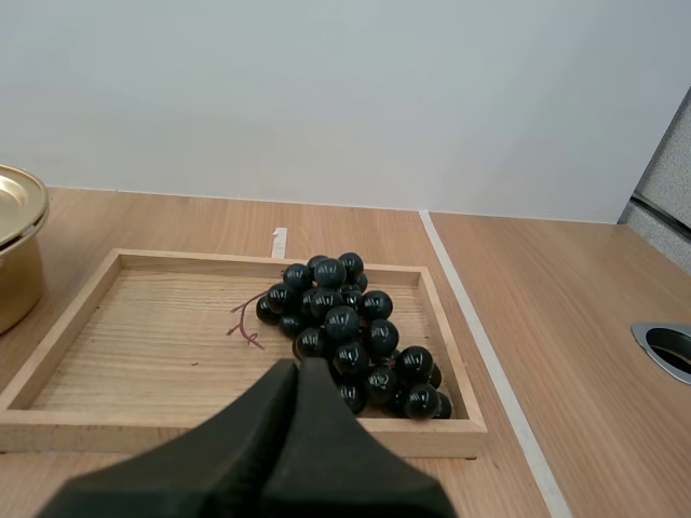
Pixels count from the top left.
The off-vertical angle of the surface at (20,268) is 18 deg.
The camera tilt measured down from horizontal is 34 deg.
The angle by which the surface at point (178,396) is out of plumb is 90 deg.
